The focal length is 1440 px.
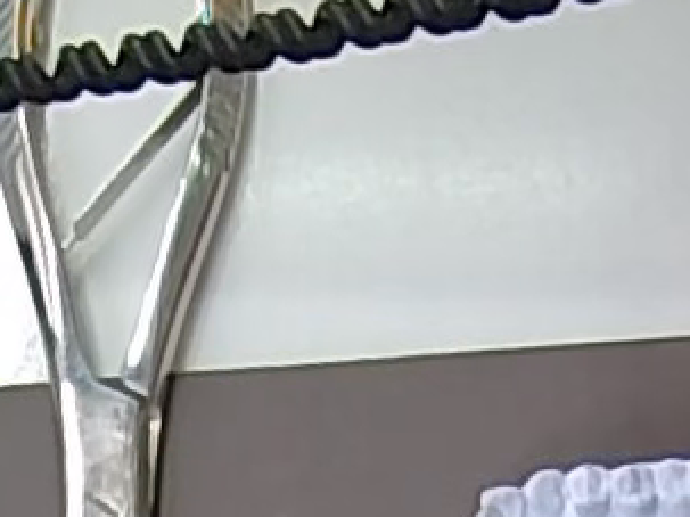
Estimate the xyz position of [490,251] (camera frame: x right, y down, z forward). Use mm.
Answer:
(29, -1, 291)

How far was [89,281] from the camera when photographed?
28.5 centimetres

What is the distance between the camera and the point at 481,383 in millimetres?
273

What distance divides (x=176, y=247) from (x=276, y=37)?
67 mm

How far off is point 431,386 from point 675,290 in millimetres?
53

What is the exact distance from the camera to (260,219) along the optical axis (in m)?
0.290

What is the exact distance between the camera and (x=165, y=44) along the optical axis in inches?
9.01

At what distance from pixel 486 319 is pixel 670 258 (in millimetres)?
40

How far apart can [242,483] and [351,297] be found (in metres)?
0.047

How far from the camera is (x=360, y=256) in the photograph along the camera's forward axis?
28.9cm

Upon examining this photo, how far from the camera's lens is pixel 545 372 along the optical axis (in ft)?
0.901

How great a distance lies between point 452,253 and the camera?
0.291m

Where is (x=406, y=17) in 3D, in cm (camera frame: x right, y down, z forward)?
(0.9, -3.6, 22.2)

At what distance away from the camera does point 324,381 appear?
27.0 centimetres

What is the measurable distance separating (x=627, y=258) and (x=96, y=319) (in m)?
0.105

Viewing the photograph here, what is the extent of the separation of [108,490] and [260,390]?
0.037 m

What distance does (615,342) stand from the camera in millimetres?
277

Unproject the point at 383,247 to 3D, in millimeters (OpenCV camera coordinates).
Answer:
(7, -2, 290)
